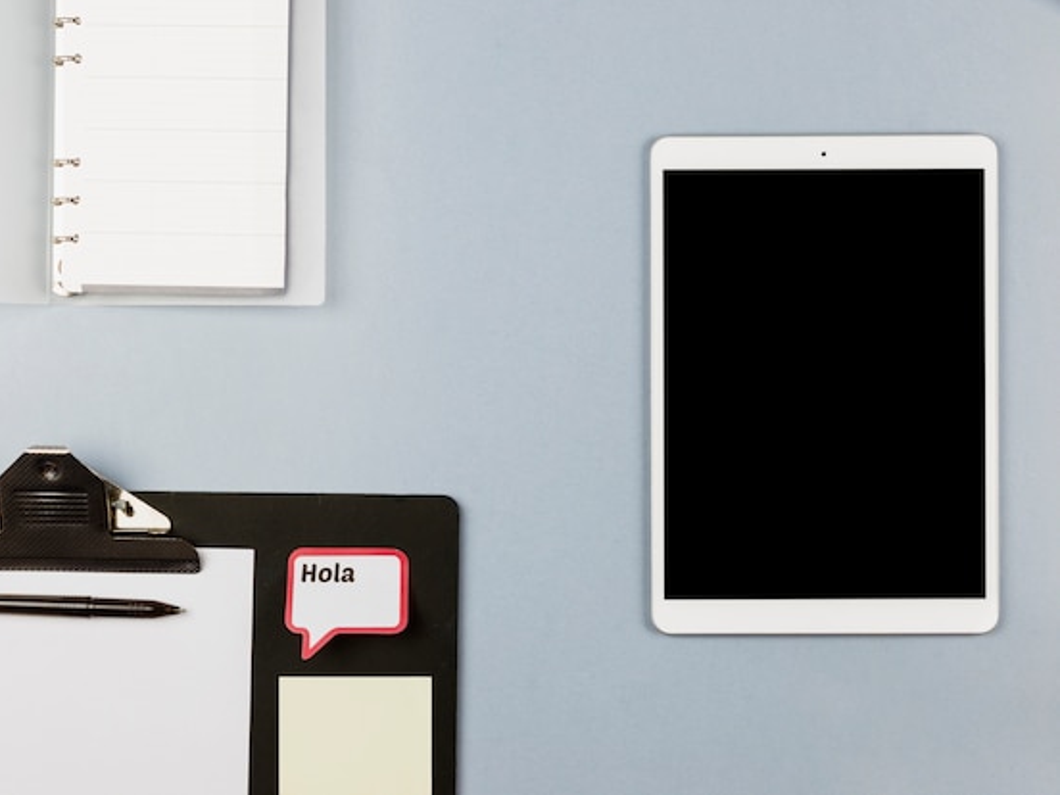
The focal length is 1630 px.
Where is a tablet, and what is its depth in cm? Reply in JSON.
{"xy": [824, 386], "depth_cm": 82.0}
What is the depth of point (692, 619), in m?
0.822
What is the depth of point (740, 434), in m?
0.819
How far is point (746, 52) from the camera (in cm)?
83.5
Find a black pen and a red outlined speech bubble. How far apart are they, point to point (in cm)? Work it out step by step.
Black pen: pixel (54, 605), depth ≈ 82.3 cm
Red outlined speech bubble: pixel (346, 594), depth ≈ 82.7 cm
Gap across the image ≈ 14.8 cm
Depth gap = 82.7 - 82.3 = 0.4 cm
Straight-line distance = √(gap across the image² + depth gap²) = √(14.8² + 0.4²) = 14.8 cm
